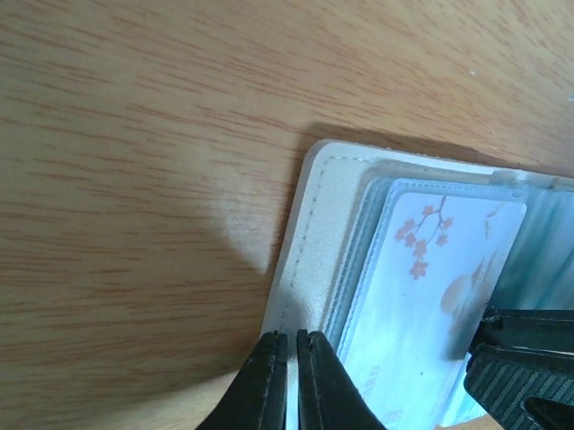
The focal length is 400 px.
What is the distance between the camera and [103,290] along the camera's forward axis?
7.2 centimetres

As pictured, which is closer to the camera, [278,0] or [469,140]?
[278,0]

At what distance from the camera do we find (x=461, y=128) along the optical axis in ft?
0.343

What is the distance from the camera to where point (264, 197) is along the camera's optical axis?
8.2cm

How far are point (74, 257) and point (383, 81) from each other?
0.228 feet

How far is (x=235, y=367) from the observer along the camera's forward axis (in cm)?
9.6

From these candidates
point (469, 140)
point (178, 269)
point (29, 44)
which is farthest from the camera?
point (469, 140)

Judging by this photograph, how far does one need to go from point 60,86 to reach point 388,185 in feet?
0.218

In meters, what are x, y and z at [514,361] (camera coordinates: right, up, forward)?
(0.063, -0.040, 0.109)

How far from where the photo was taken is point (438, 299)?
11.1cm

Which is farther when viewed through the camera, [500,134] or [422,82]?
[500,134]

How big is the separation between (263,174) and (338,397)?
0.139 feet

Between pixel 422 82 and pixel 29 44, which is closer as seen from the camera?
pixel 29 44

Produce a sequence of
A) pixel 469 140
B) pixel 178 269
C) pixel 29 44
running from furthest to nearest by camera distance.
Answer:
1. pixel 469 140
2. pixel 178 269
3. pixel 29 44

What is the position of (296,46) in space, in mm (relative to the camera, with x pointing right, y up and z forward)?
(2, 31, 73)

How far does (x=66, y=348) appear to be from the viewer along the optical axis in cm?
7.3

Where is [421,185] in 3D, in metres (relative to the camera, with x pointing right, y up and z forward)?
(0.032, 0.007, 0.096)

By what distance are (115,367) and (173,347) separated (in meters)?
0.011

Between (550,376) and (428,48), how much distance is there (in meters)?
0.089

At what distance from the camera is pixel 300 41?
2.88 inches

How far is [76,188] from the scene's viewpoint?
0.064 meters

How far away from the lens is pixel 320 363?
7.6 centimetres
